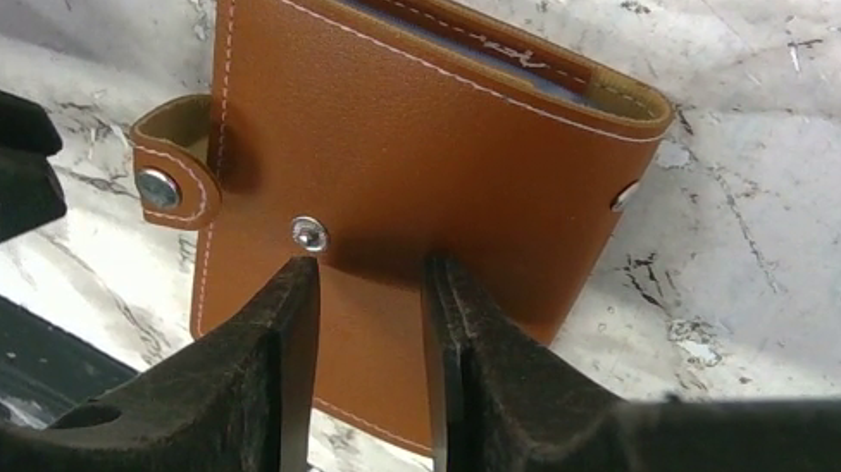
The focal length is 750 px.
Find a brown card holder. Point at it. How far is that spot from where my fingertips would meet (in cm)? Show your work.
Where the fingertips would meet: at (374, 273), depth ≈ 14.9 cm
Brown card holder: at (400, 123), depth ≈ 13.0 cm
Forward = object depth - fingertip depth = 13.0 - 14.9 = -1.9 cm
Right of the fingertips ≈ 0.5 cm
Down from the fingertips ≈ -2.8 cm
Straight-line distance = √(forward² + right² + down²) = √((-1.9)² + 0.5² + (-2.8)²) = 3.4 cm
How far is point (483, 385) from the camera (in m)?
0.08
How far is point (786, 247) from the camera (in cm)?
13.1
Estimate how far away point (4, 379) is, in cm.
30.0
